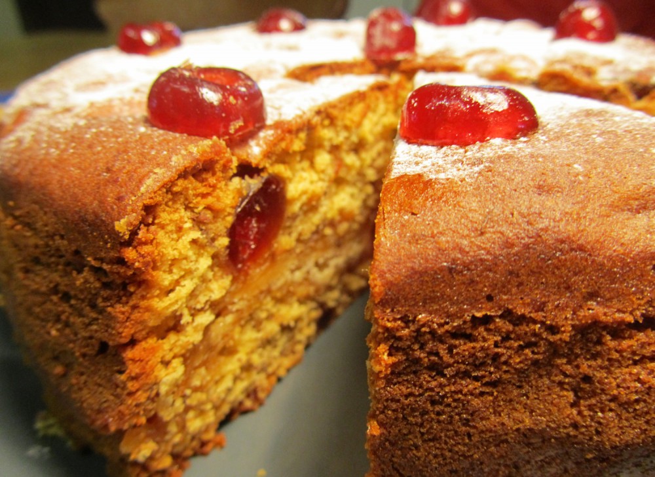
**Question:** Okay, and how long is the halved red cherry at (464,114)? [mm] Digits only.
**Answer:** 20

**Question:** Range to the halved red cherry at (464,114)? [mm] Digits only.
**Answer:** 106

